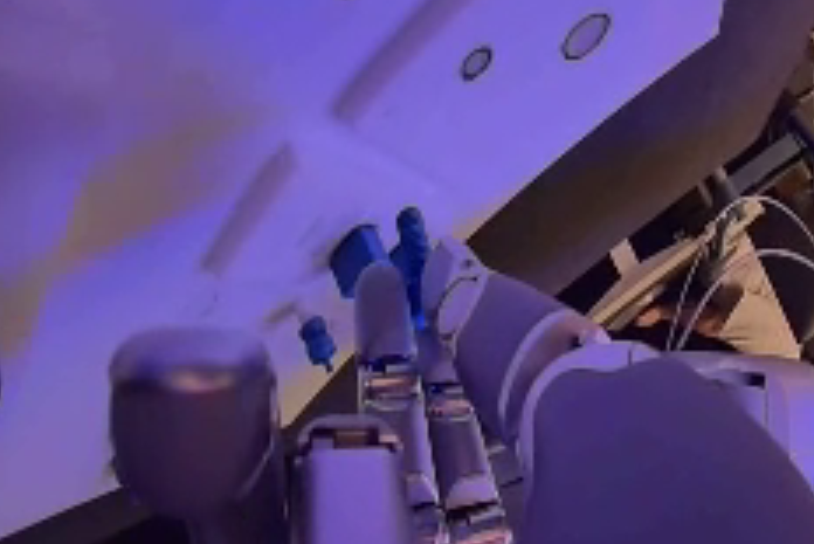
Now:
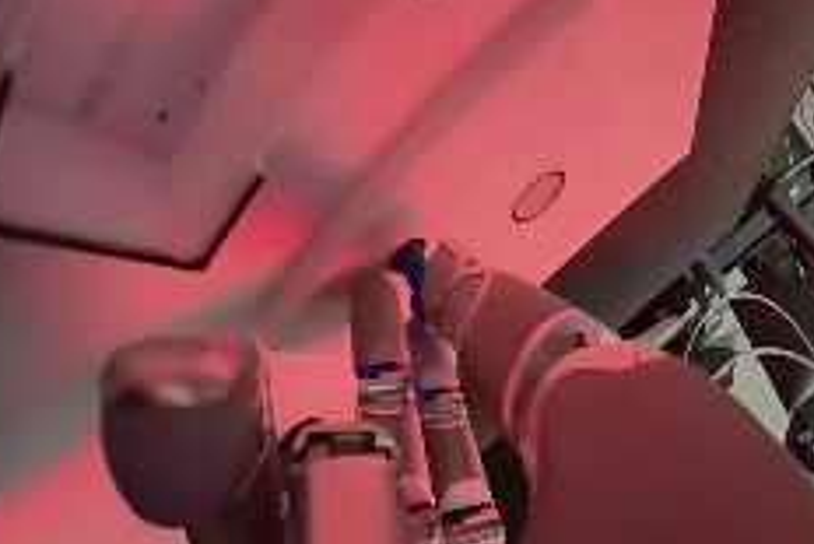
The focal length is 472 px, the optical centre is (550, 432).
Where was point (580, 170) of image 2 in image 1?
[622, 20]
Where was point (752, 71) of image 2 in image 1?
out of view
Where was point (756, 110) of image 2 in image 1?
[780, 9]
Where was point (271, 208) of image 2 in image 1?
out of view
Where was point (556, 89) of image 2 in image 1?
out of view
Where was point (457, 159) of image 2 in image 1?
out of view
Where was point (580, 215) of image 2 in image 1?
[617, 74]
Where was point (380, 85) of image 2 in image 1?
out of view
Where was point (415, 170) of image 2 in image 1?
out of view
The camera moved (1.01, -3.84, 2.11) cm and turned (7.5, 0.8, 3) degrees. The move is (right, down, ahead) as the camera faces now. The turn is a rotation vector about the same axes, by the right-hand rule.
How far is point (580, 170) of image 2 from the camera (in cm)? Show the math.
Match in image 1: (622, 20)
Lens distortion: too large to triangulate
Estimated depth ≈ 17.2 cm
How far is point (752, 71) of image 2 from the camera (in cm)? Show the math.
Match in image 1: out of view, so can't triangulate
Estimated depth ≈ 20.6 cm
